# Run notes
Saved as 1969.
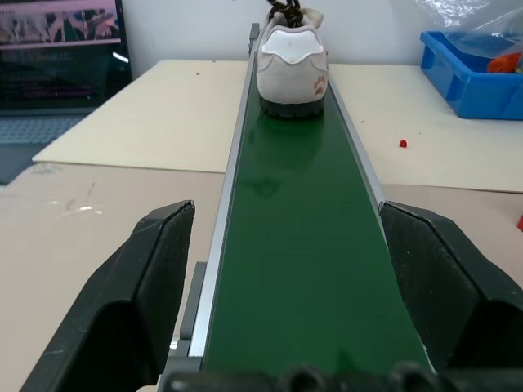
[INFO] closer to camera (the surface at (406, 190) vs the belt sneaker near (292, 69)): belt sneaker near (292, 69)
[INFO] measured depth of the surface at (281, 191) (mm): 191
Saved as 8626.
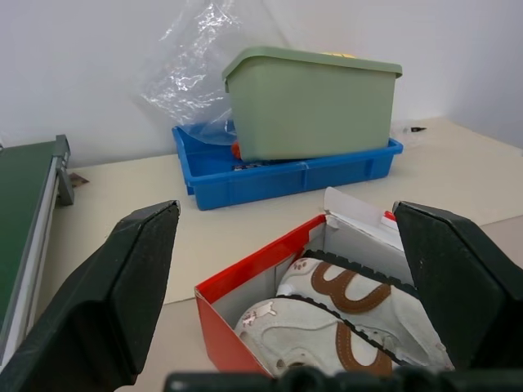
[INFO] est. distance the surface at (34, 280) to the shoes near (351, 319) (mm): 274
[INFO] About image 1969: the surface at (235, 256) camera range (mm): 152
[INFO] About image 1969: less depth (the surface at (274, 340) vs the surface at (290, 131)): surface at (274, 340)
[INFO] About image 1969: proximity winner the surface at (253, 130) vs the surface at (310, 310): surface at (310, 310)
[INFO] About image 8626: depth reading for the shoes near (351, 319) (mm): 258
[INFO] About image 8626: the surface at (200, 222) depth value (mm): 455
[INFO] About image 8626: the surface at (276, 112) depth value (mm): 461
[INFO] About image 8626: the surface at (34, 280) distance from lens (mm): 278
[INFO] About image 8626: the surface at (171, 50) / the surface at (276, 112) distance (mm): 254
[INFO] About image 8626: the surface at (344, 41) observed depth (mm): 667
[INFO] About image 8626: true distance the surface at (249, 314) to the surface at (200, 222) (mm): 223
